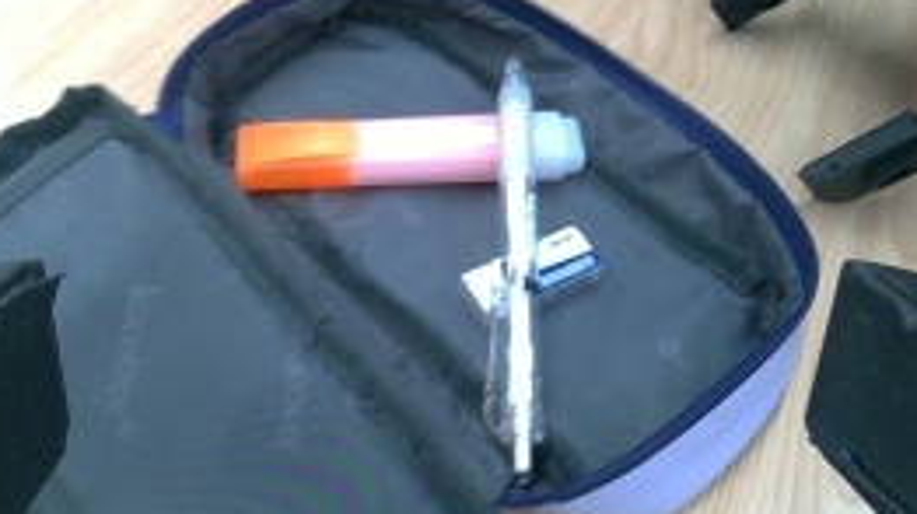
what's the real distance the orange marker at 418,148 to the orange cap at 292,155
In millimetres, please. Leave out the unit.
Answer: 43
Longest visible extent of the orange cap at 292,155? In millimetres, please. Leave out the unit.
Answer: 40
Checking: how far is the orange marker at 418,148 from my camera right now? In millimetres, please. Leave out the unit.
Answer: 260
